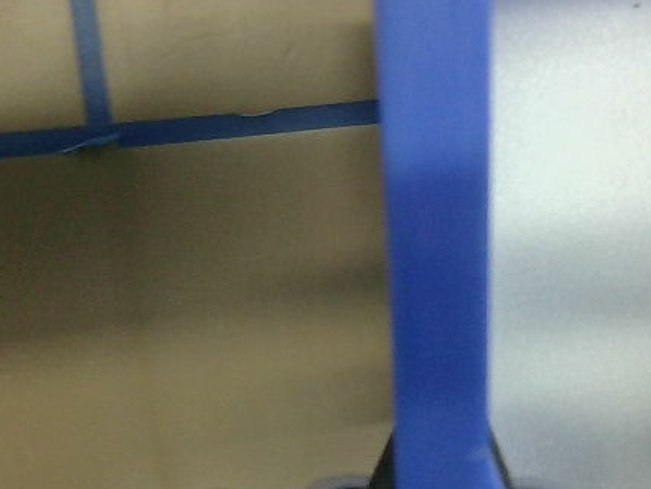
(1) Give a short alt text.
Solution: A blurry close-up of a blue upright strip between a brown surface with blue lines and a pale grey area.
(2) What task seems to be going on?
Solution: The task isn't clear, as the photo only shows a close view of a blue strip and the surfaces beside it.
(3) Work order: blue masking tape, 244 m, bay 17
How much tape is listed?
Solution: The work order lists 244 m of blue masking tape.
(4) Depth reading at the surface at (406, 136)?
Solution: The camera's distance to the surface at (406, 136) comes out to 7.4 centimetres.
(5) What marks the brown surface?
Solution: thin blue lines
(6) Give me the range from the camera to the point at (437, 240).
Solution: The depth at the point at (437, 240) is 7.8 centimetres.
